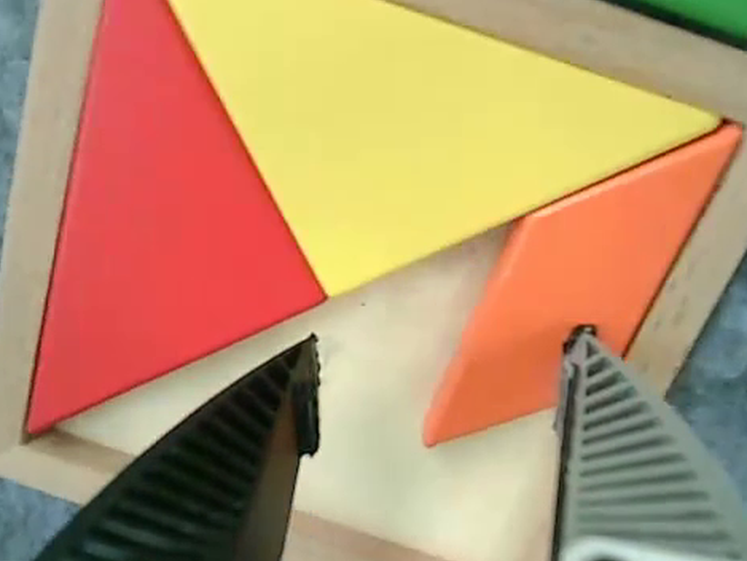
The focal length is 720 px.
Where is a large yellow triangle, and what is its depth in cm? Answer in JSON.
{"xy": [392, 129], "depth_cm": 11.5}
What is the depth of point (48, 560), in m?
0.079
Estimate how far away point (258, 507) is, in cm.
9.4
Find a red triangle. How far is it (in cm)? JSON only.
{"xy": [171, 225], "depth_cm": 12.5}
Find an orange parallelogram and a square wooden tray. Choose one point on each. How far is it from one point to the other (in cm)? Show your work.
Orange parallelogram: pixel (583, 273), depth ≈ 12.1 cm
Square wooden tray: pixel (488, 2), depth ≈ 10.9 cm
Difference in the image plane ≈ 4.5 cm
Depth difference = 12.1 - 10.9 = 1.2 cm
Distance = sqrt(difference in the image plane^2 + depth difference^2) = sqrt(4.5^2 + 1.2^2) = 4.7 cm
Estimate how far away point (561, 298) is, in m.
0.123
